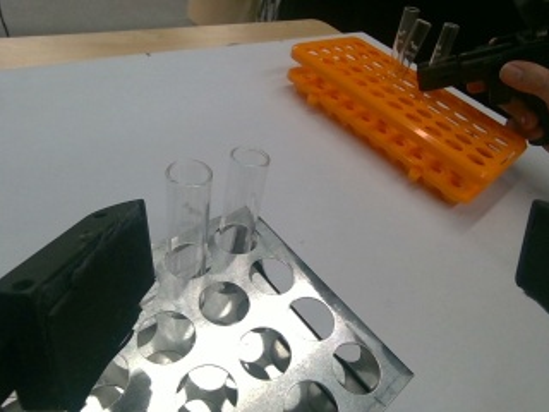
### How far is the orange rack at (450,145) from me, looking through this camera in centimeters?
33.9 cm

### Looking at this picture, how long is the orange rack at (450,145) in centimeters?
24.0 cm

